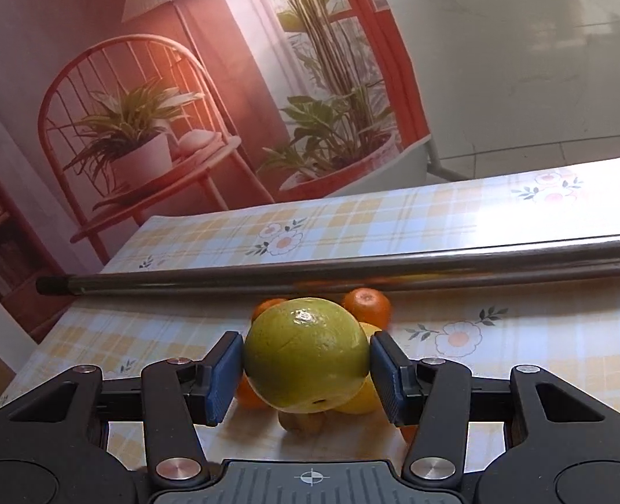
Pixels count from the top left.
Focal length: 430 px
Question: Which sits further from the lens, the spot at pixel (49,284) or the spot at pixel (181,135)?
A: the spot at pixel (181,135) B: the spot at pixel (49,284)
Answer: A

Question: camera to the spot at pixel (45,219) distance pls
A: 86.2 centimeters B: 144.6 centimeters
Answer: A

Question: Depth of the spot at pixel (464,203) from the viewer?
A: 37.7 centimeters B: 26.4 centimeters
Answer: A

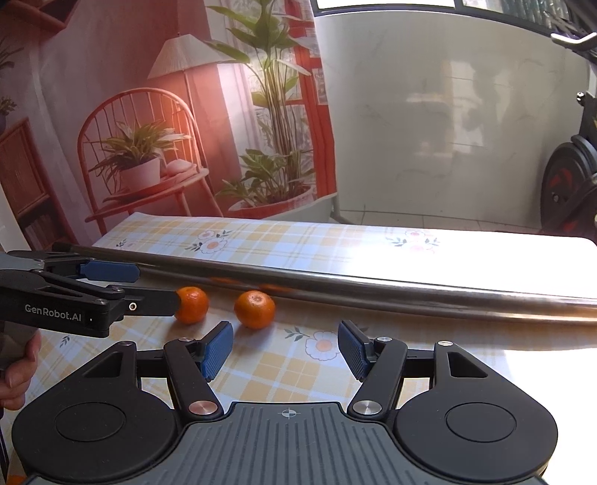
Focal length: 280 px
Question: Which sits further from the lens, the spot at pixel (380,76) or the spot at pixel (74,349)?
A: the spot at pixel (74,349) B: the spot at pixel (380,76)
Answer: B

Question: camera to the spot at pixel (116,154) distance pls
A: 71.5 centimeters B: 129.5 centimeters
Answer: A

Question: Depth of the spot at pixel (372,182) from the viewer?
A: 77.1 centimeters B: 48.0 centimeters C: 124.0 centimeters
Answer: C

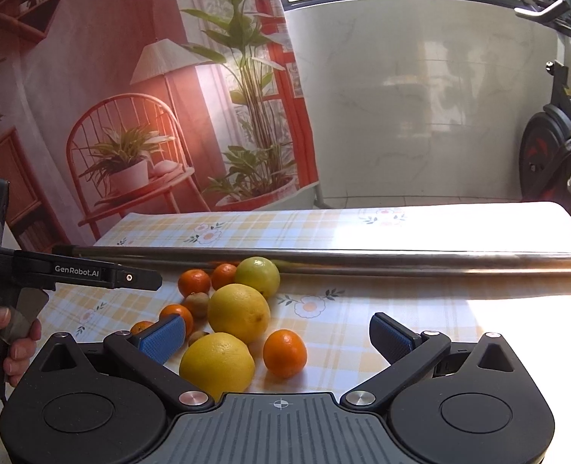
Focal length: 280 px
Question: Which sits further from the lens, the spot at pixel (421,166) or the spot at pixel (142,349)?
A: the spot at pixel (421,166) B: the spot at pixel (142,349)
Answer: A

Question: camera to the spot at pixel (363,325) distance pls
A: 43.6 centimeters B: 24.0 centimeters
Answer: B

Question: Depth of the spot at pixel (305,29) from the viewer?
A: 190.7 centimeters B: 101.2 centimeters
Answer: B

